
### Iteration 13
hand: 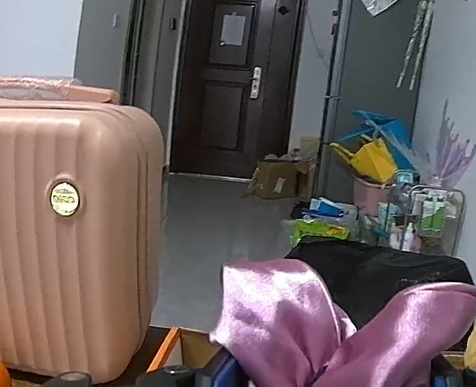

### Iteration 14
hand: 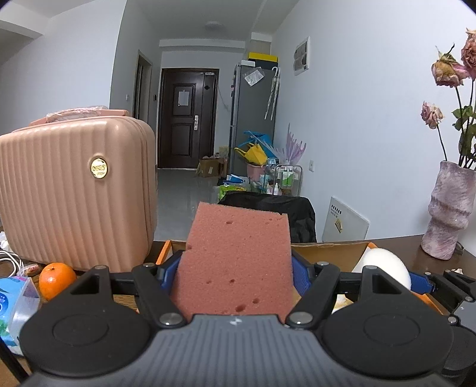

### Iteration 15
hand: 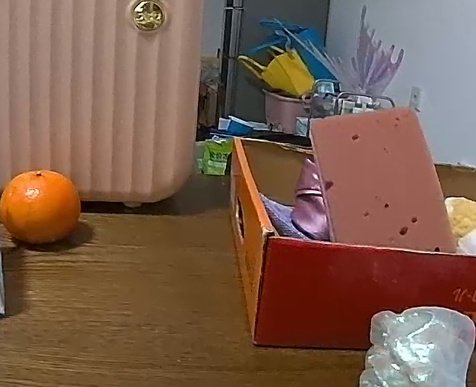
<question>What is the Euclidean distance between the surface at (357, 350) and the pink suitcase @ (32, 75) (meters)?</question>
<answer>0.33</answer>
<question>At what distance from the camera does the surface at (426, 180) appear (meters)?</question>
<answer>0.32</answer>
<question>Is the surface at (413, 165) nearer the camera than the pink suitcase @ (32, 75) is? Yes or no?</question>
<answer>Yes.</answer>
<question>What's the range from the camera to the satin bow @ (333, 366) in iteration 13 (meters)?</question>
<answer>0.12</answer>
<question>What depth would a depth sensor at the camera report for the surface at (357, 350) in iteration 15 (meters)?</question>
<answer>0.32</answer>
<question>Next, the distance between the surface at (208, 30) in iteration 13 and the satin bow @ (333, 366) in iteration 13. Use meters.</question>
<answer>4.74</answer>
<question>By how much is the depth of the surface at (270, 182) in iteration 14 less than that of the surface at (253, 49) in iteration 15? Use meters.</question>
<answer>0.82</answer>
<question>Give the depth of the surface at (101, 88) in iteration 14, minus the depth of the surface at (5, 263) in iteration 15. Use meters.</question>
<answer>1.56</answer>
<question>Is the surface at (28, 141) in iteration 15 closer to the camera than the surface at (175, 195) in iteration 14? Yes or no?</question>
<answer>Yes.</answer>
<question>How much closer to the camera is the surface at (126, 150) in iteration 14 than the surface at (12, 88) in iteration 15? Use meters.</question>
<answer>0.19</answer>
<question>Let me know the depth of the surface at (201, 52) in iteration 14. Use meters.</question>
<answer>3.77</answer>
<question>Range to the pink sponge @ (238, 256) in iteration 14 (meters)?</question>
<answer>0.13</answer>
